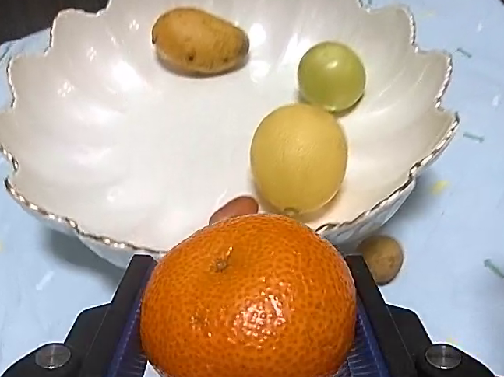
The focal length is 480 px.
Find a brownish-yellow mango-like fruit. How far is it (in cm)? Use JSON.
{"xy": [199, 40], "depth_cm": 35.0}
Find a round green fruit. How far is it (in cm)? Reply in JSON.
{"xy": [330, 76], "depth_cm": 31.0}
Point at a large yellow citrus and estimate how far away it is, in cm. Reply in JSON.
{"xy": [298, 156], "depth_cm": 24.3}
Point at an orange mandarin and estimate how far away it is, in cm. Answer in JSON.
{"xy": [248, 314], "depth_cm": 8.2}
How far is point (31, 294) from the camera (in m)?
0.240
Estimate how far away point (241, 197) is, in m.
0.262
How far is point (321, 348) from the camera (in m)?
0.083
